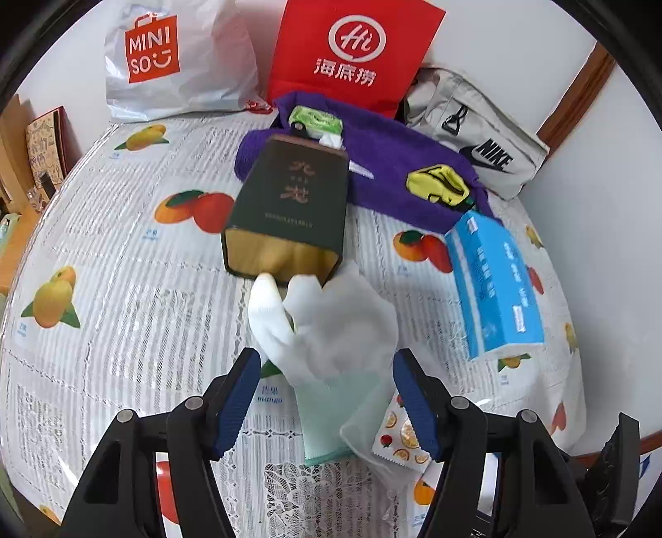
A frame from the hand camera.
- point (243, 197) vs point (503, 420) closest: point (503, 420)
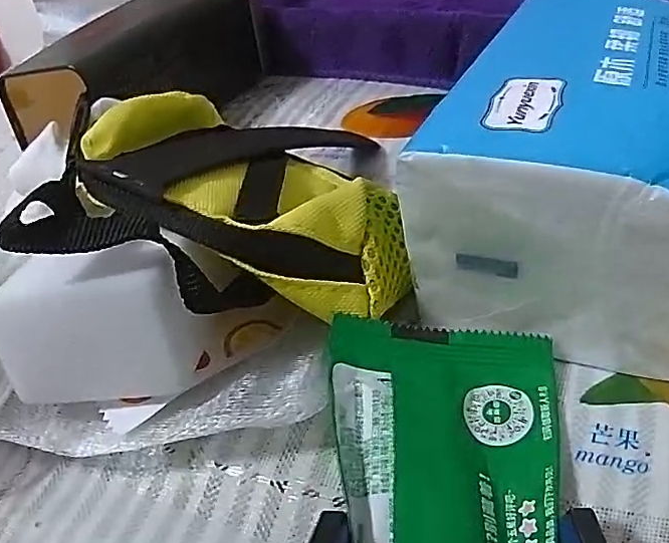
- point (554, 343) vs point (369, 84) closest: point (554, 343)
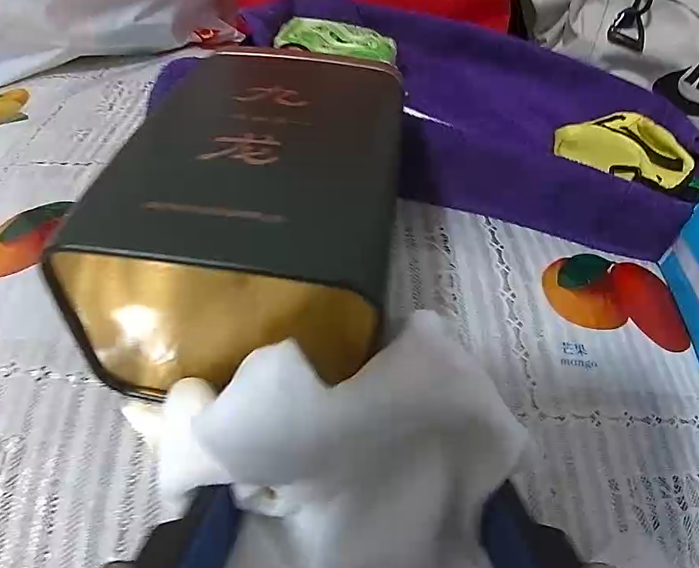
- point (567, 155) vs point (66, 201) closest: point (66, 201)
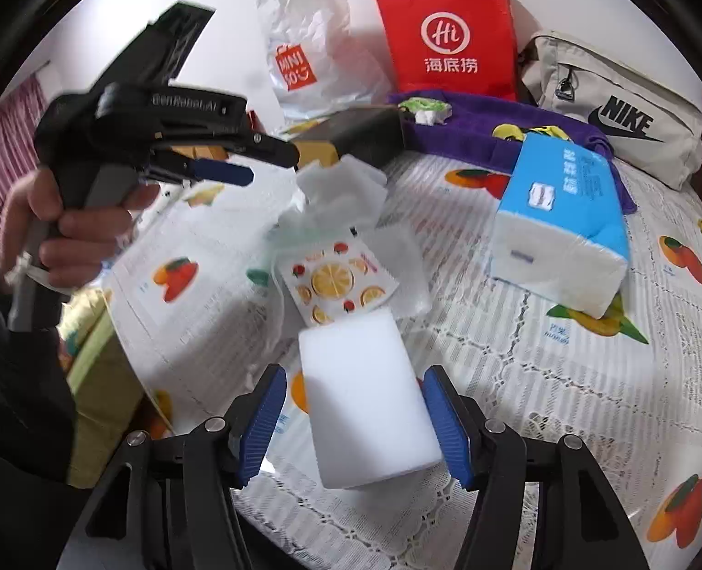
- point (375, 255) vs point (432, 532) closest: point (432, 532)
